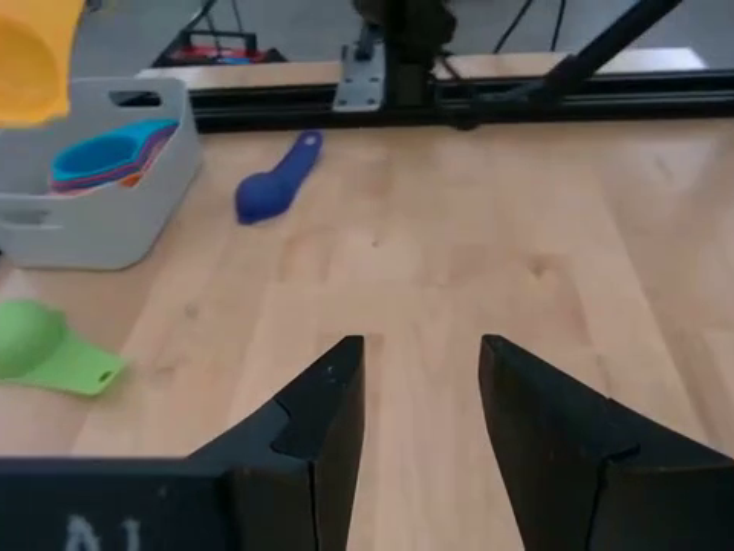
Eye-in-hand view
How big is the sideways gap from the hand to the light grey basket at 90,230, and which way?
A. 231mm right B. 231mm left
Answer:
B. 231mm left
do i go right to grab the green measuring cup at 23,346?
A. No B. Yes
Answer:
A. No
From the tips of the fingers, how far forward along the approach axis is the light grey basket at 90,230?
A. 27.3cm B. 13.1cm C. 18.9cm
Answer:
A. 27.3cm
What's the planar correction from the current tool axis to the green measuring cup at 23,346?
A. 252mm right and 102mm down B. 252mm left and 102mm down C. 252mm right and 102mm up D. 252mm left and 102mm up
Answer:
B. 252mm left and 102mm down
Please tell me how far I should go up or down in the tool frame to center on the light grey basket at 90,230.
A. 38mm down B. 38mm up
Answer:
A. 38mm down
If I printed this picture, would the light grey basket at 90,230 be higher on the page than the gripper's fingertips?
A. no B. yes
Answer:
B. yes
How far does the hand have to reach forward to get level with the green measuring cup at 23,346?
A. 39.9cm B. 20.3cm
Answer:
B. 20.3cm
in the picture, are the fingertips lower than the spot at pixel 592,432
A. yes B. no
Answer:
B. no
